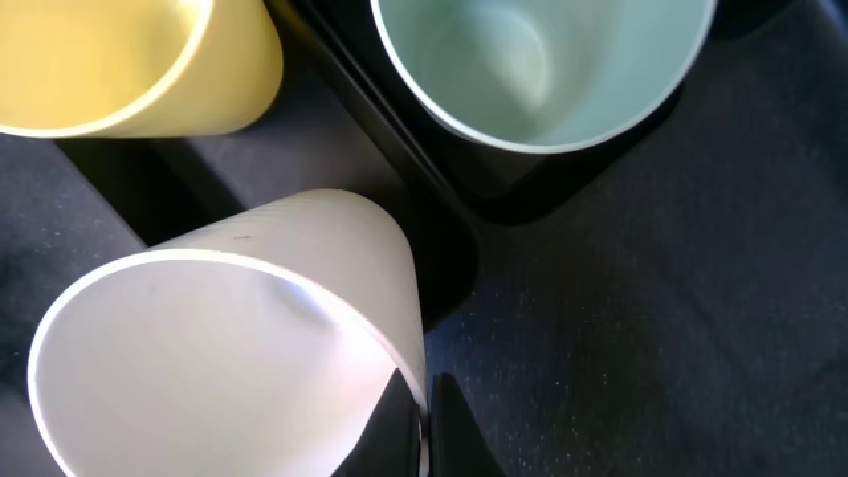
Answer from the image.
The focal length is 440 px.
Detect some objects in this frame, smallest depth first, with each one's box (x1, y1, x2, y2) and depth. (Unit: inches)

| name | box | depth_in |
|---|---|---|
| yellow cup | [0, 0, 282, 138] | 5.0 |
| light green cup | [371, 0, 717, 154] | 6.6 |
| black plastic tray | [56, 76, 477, 331] | 6.8 |
| black plastic tray | [269, 0, 790, 224] | 7.0 |

